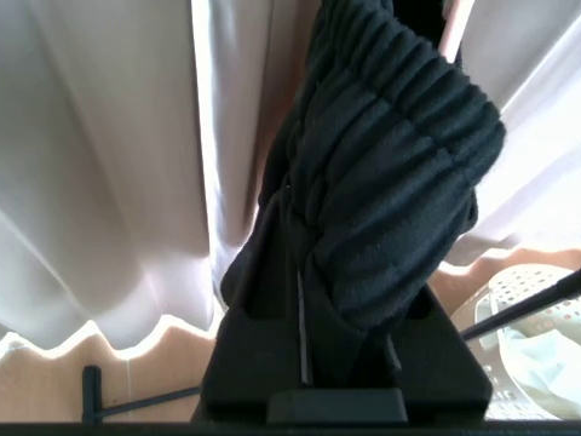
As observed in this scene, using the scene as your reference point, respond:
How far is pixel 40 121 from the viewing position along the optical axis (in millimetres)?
430

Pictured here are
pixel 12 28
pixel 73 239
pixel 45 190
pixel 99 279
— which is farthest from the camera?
pixel 99 279

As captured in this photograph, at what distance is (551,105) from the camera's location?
64.0 centimetres

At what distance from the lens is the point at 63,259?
2.111 feet

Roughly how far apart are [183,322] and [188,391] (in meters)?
0.185

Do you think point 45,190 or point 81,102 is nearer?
point 81,102

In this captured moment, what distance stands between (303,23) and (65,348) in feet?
3.468

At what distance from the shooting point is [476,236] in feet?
3.659

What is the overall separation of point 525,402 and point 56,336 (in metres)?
1.129

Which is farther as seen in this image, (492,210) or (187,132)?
(492,210)

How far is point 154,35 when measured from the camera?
0.374m

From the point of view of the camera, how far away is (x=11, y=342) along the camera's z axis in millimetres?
1033

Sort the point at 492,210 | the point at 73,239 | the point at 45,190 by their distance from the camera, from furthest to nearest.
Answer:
the point at 492,210 → the point at 73,239 → the point at 45,190

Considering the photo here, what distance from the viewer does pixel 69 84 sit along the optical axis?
40.5cm

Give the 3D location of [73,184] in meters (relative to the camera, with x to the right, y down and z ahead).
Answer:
(-0.298, -0.046, 0.536)

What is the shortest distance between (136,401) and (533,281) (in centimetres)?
110.2

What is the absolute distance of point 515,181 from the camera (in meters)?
0.841

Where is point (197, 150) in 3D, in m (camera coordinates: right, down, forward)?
(-0.122, -0.088, 0.514)

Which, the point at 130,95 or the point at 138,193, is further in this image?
the point at 138,193

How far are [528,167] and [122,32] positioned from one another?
0.783m

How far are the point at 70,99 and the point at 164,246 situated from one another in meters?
0.376

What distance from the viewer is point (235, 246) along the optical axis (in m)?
0.750

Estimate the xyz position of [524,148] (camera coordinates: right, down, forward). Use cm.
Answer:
(44.2, -13.2, 73.6)
